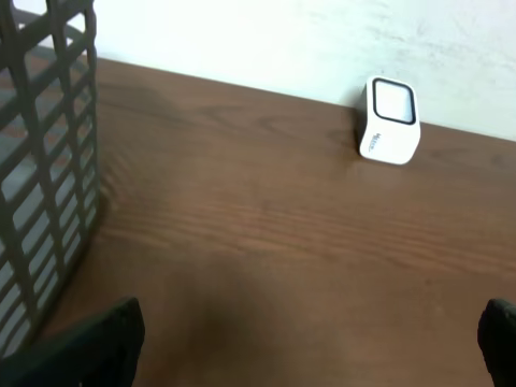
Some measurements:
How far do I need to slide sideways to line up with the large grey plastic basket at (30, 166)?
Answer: left by 15.2 centimetres
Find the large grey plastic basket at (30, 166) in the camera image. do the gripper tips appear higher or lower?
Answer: lower
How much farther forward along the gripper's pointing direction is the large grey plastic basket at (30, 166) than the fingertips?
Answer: 10.6 centimetres
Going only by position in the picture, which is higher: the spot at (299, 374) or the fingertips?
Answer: the fingertips
